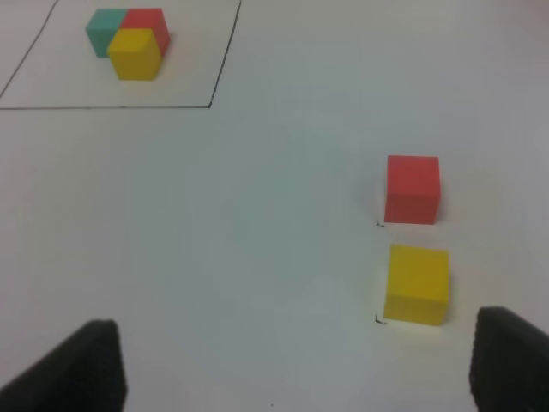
(1) Between the spot at [41, 138] and the spot at [322, 57], how far is it, in metres?
Solution: 0.282 m
(2) Say the depth of the spot at [153, 344]. I need it in metres.
Solution: 0.350 m
(3) I'd like the distance from the camera to the spot at [21, 114]. I need it in metres.
Solution: 0.515 m
